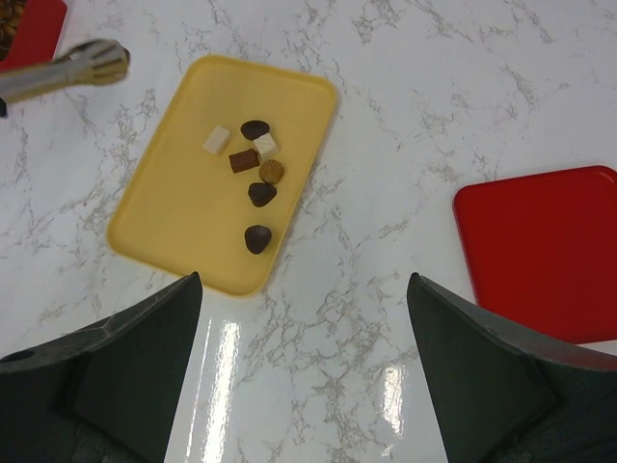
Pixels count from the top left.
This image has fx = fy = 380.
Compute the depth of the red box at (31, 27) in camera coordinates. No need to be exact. about 55 centimeters
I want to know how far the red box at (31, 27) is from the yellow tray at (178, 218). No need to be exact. about 38 centimeters
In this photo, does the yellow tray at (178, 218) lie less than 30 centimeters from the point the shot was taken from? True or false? false
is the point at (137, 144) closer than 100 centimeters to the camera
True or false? true
